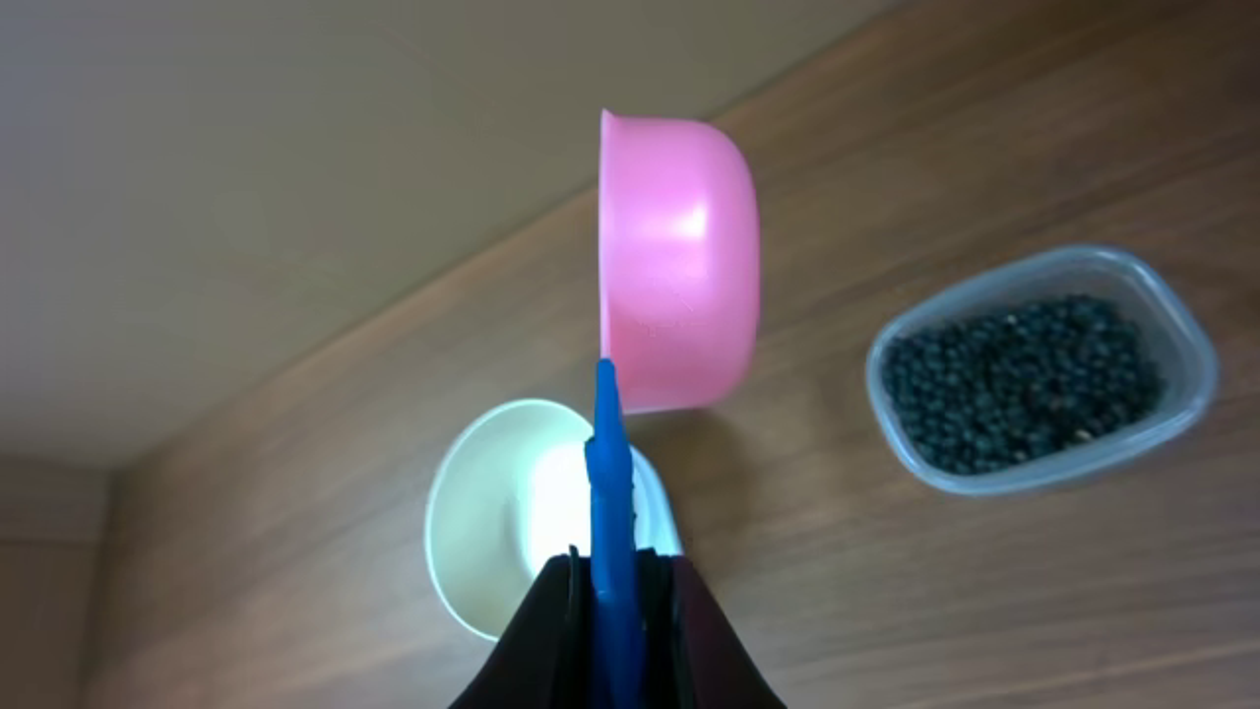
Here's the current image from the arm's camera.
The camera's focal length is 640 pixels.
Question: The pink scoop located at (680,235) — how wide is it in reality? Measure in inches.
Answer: 1.4 in

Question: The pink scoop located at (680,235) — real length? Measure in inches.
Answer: 2.6 in

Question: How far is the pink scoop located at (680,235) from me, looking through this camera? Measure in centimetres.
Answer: 13.1 cm

